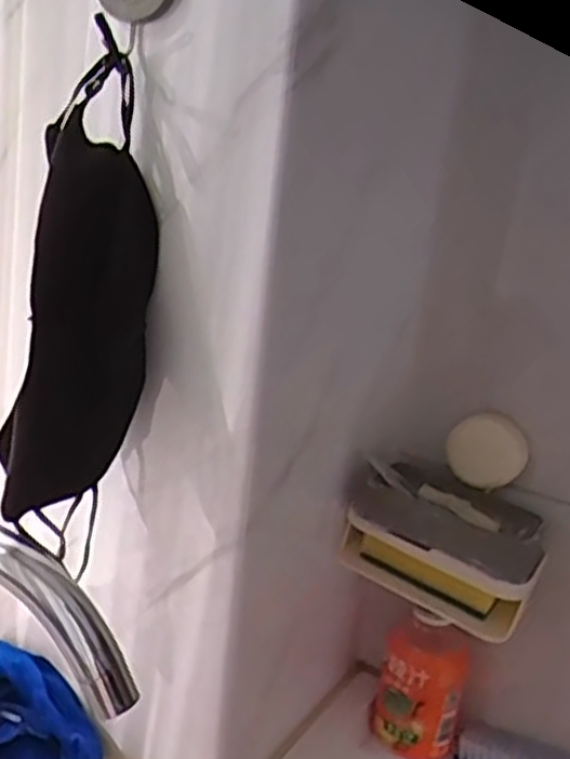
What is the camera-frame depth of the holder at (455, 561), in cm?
62.6
